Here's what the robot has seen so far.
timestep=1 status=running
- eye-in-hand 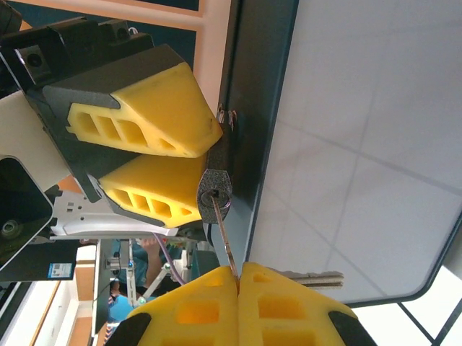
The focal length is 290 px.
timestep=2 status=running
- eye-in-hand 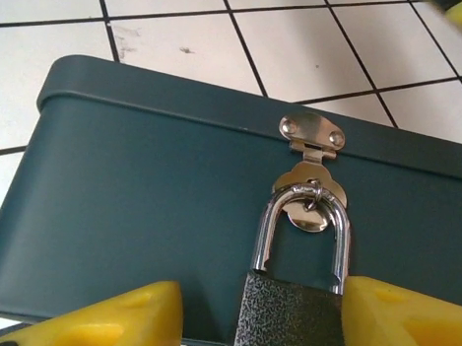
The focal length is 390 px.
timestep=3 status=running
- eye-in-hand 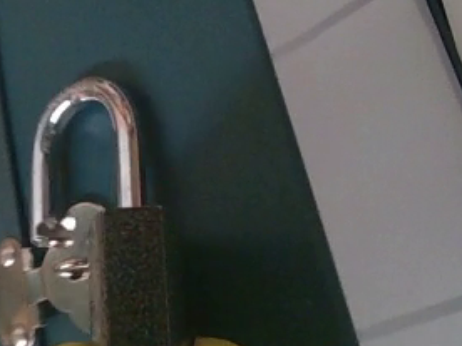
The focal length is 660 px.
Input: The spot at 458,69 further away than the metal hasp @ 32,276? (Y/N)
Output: Y.
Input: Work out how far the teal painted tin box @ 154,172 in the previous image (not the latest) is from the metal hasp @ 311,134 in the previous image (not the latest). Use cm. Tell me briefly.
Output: Estimated: 5.2 cm.
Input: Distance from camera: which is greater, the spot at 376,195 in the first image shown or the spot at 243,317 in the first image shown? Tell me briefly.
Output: Looks like the spot at 376,195 in the first image shown.
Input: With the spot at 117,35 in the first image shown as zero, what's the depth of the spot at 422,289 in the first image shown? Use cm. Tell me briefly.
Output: 3.6 cm.
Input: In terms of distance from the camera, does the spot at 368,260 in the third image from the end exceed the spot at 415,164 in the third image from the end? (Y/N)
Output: Y.
